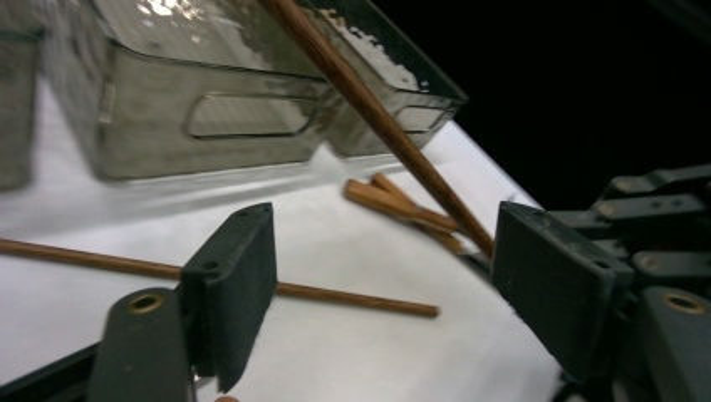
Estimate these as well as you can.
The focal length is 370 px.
the held chopstick @ x=369, y=108 vs the spot at pixel x=463, y=330 farther	The spot at pixel x=463, y=330
depth at the spot at pixel x=316, y=243	9.2 inches
farther item, the spot at pixel x=27, y=188 vs the spot at pixel x=306, y=268	The spot at pixel x=306, y=268
the spot at pixel x=289, y=173 z distance from camera	10.5 inches
estimated depth of the spot at pixel x=381, y=320	8.7 inches
the spot at pixel x=470, y=329 distance from lens	10.3 inches
